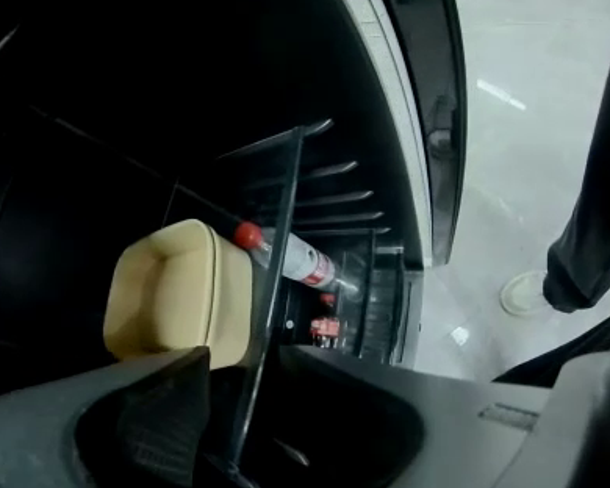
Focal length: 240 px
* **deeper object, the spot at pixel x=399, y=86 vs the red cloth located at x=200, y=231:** not in frame
* **closest between the red-capped bottle located at x=293, y=257 and the spot at pixel x=221, y=312:** the spot at pixel x=221, y=312
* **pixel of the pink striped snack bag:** no pink striped snack bag in this image
